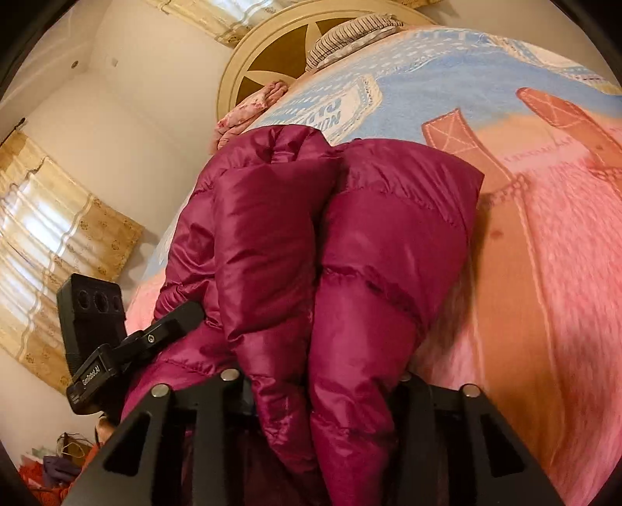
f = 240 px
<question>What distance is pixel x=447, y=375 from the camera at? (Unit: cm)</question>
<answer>It's roughly 8.3 centimeters from the lens.</answer>
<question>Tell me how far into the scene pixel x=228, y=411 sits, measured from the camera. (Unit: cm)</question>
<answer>It's roughly 6.4 centimeters from the lens.</answer>
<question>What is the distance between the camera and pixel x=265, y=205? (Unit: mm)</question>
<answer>Roughly 83 millimeters.</answer>
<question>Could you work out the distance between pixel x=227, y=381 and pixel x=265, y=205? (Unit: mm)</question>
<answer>Looks like 65 millimeters.</answer>
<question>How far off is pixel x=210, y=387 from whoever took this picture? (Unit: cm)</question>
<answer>The depth is 7.1 centimeters.</answer>
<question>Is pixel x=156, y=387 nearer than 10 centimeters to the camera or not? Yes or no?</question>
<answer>Yes</answer>
